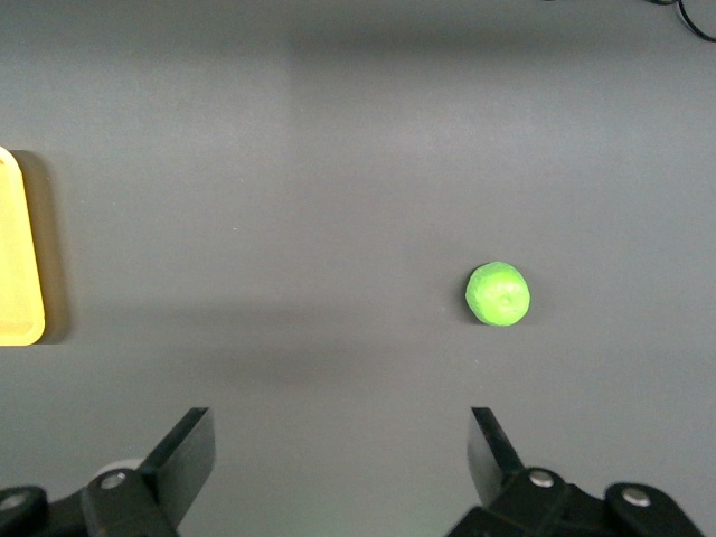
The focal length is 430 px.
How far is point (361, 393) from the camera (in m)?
0.60
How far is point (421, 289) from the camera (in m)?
0.57
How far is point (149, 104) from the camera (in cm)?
54.0
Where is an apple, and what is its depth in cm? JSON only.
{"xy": [499, 295], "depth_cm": 49.8}
